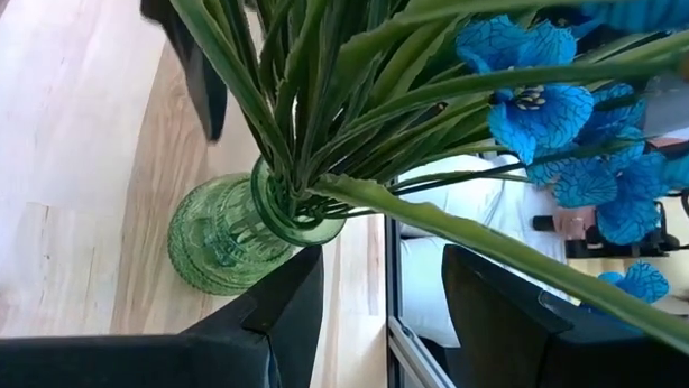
Of the spot at pixel x=203, y=66 and the spot at pixel x=397, y=242, the one in front from the camera's view is the spot at pixel x=203, y=66.
The spot at pixel x=652, y=354 appears at a camera distance of 0.040 m.
The spot at pixel x=397, y=242 and the spot at pixel x=652, y=354 sit about 0.352 m from each other.
